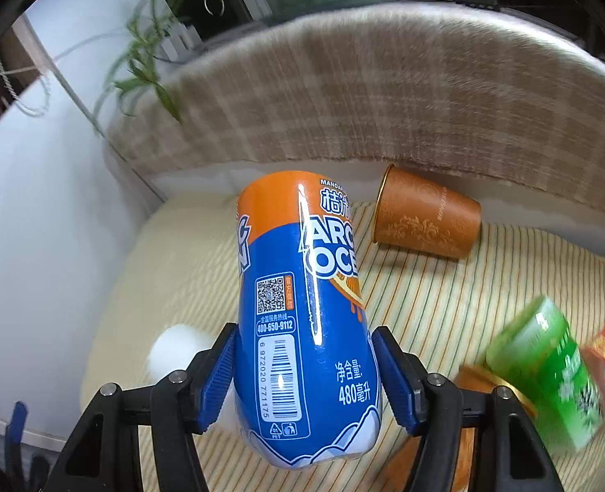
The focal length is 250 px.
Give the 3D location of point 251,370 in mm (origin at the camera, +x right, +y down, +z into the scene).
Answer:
(-18, 44, 81)

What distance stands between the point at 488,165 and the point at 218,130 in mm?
264

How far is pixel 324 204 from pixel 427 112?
12.1 cm

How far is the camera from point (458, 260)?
0.644 feet

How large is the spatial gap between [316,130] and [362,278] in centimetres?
13.8

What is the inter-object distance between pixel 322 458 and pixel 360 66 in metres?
0.21

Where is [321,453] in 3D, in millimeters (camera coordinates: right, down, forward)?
(6, 69, 63)

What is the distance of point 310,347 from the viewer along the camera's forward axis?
0.261 ft

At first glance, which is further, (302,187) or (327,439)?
(302,187)

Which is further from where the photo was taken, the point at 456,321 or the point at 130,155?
the point at 130,155

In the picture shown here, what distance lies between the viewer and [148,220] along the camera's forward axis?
0.43 metres

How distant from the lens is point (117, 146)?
33.7 cm

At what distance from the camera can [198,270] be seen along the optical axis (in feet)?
0.96

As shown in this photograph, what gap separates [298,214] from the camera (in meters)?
0.10

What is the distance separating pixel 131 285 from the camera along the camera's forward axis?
329 millimetres

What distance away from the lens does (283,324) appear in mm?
83

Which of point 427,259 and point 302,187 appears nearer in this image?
point 302,187

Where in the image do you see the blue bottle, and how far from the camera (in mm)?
(302, 317), 84 mm
